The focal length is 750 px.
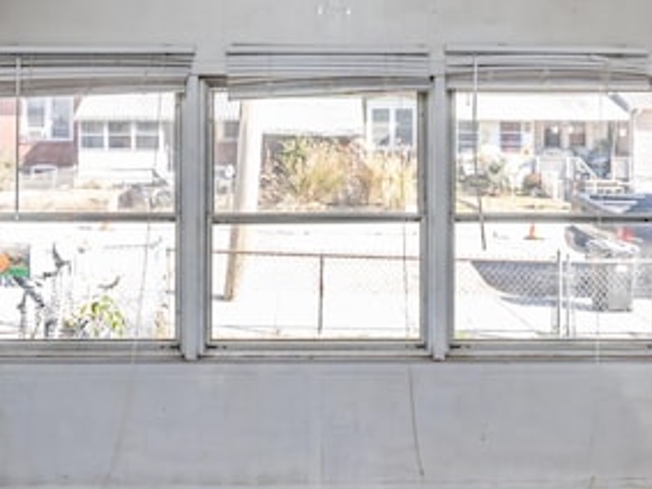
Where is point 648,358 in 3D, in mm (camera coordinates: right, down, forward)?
(1477, 507, 3616)

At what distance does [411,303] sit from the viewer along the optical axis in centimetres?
361

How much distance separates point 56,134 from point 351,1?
1489mm

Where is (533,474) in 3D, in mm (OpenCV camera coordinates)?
(927, 1014, 3582)

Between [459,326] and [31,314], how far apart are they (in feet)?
6.56

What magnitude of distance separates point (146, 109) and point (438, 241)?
58.4 inches

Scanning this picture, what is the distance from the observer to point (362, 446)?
3541mm

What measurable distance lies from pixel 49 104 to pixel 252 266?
1.20 metres

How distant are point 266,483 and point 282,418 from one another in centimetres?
29

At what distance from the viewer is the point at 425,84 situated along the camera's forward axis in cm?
342

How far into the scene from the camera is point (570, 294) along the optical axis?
3.65 m

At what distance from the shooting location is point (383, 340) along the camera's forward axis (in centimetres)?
361

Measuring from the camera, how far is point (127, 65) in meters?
3.32

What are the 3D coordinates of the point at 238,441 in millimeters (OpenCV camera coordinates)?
(-401, 873, 3509)

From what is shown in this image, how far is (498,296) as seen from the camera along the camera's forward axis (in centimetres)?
362

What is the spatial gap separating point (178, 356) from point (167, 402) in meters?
0.21

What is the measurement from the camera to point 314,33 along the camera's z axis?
3.33 m

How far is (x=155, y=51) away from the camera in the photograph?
3.30m
